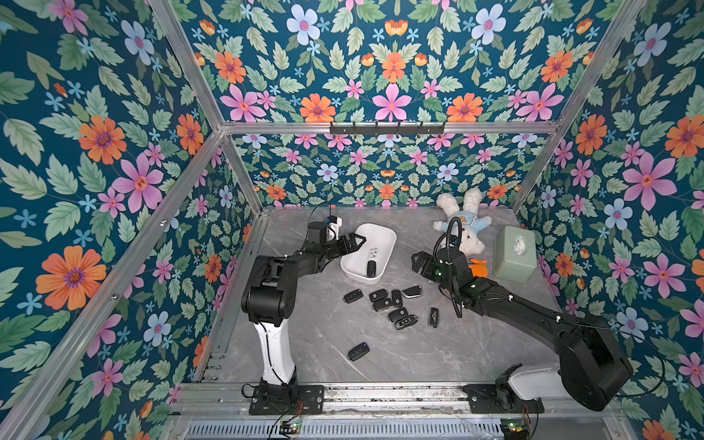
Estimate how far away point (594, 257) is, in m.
0.84
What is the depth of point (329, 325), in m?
0.90
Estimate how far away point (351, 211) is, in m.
1.23
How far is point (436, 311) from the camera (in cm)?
90.4
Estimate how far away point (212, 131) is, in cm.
92.9
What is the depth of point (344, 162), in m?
1.08
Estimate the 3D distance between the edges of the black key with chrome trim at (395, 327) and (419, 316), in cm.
8.8
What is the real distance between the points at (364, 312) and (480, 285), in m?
0.43
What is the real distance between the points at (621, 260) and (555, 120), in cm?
51.3
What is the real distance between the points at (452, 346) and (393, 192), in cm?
66.2
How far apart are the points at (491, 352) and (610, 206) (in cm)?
55.3
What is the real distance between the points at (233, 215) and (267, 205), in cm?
19.5
